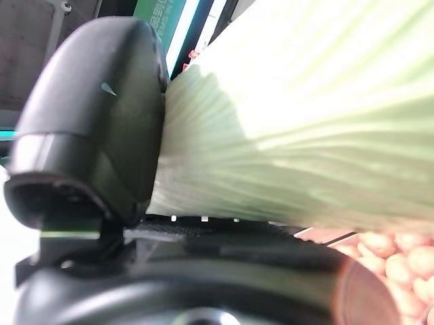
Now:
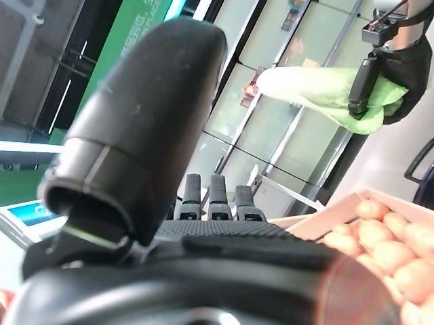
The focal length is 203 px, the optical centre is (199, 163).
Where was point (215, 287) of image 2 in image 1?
on the gripper
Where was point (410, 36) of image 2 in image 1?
out of view
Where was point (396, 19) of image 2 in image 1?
out of view
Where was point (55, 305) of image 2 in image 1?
on the gripper
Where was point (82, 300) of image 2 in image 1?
on the gripper
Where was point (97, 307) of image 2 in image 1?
on the gripper
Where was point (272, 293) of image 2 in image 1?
on the gripper
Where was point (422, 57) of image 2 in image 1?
out of view
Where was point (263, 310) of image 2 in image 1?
on the gripper
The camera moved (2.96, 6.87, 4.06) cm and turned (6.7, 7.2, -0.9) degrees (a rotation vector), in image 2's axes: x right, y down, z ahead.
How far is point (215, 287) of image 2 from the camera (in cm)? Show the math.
Match in image 1: it moves with the camera, so can't triangulate
Depth by eye ≈ 4.6 cm
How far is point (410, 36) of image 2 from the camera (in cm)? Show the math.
Match in image 1: out of view, so can't triangulate
Depth by eye ≈ 27.6 cm
